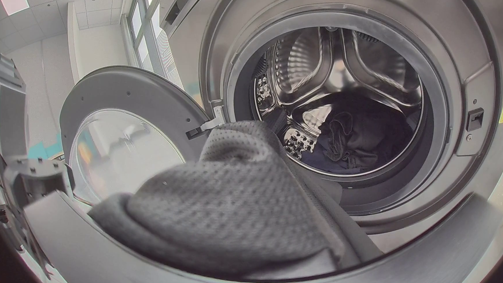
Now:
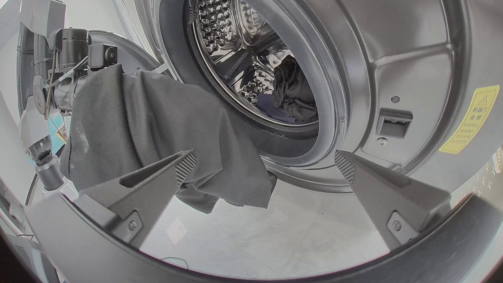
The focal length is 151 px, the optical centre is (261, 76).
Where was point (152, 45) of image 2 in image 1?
[202, 95]
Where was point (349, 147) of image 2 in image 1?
[448, 156]
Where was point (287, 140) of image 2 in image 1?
[362, 189]
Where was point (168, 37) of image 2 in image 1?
[240, 87]
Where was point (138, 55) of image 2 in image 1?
[188, 104]
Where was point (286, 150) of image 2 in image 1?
[367, 197]
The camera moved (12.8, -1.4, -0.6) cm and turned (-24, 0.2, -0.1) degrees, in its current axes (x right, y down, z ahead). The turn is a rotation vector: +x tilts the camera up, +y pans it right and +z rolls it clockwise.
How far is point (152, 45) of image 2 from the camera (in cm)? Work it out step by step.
Match in image 1: (202, 95)
Lens distortion: too large to triangulate
Estimated depth ≈ 29.7 cm
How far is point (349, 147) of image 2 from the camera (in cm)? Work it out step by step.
Match in image 1: (448, 156)
Lens distortion: too large to triangulate
Estimated depth ≈ 11.5 cm
